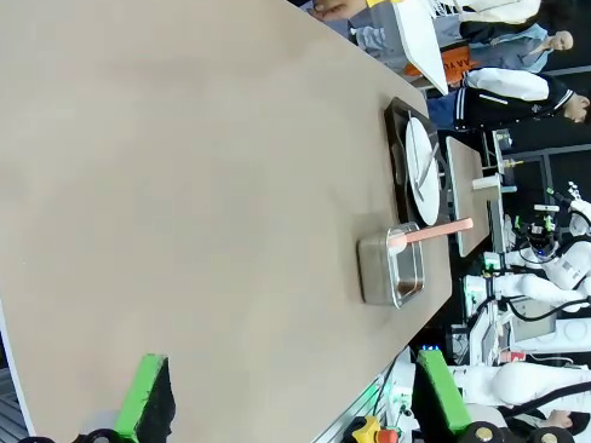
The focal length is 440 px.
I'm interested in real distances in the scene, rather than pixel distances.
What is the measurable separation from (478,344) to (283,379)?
2089mm

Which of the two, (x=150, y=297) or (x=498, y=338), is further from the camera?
(x=498, y=338)

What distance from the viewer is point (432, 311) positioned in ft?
3.342

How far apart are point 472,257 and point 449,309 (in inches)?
17.08

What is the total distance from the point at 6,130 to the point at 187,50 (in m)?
0.208

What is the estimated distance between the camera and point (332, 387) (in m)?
0.564

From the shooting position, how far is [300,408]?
49.3 cm

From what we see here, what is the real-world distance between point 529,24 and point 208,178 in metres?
3.135

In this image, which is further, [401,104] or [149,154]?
[401,104]

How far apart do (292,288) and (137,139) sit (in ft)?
0.838

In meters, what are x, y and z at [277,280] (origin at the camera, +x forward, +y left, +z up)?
(0.488, 0.020, -0.065)

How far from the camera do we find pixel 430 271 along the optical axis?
1.039 metres

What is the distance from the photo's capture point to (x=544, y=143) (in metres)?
4.094

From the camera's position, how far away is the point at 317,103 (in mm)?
621

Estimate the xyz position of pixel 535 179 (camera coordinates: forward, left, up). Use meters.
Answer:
(4.183, -2.546, 0.465)

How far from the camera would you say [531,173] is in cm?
421.1

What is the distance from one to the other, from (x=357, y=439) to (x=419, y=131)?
0.728 metres

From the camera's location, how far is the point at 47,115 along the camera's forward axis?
0.270m

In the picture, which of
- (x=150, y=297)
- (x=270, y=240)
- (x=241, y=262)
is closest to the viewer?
(x=150, y=297)

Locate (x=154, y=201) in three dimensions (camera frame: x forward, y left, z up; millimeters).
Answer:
(349, 116, 17)

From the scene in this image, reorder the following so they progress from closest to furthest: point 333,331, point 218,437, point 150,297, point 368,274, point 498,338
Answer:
point 150,297
point 218,437
point 333,331
point 368,274
point 498,338

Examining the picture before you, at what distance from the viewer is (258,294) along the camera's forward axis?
1.487 feet

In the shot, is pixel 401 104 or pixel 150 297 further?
pixel 401 104
